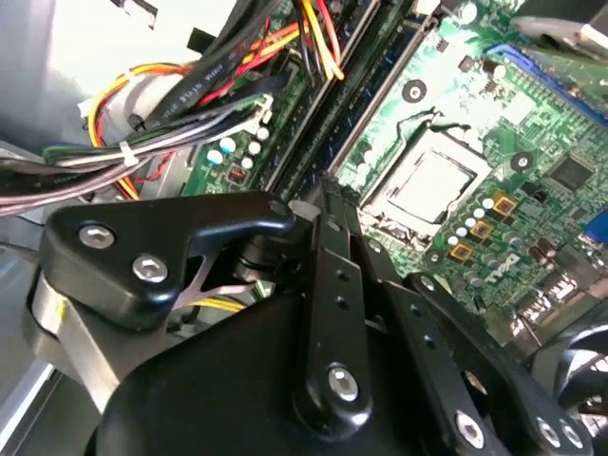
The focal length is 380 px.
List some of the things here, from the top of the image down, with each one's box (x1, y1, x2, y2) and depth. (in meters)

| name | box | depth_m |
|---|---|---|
| green motherboard | [337, 0, 608, 321] | 0.188 |
| multicolored wire bundle | [0, 0, 344, 216] | 0.132 |

